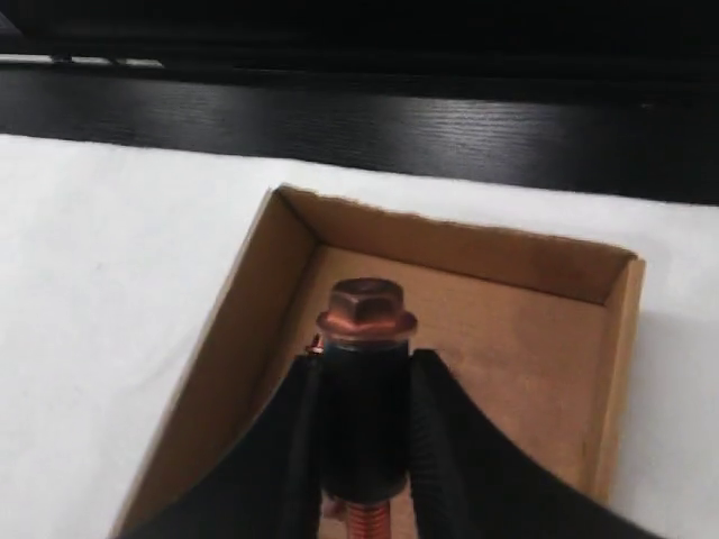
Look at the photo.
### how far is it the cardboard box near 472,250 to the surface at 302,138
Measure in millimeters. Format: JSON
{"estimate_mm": 114}

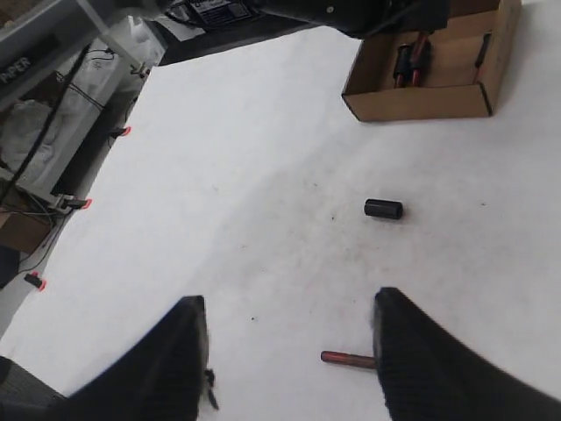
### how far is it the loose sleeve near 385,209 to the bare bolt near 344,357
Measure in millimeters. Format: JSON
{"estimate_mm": 143}

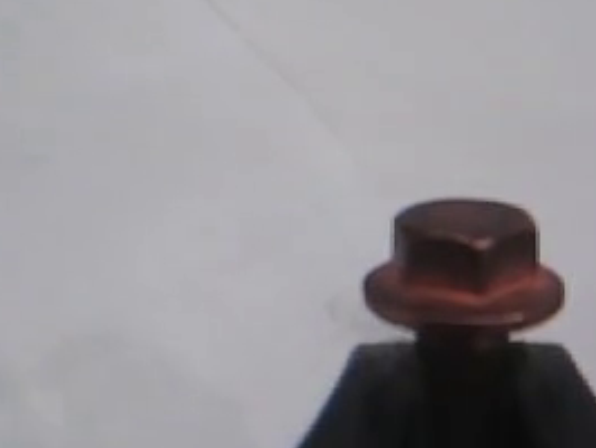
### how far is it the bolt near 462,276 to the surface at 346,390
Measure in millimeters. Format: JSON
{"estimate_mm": 16}

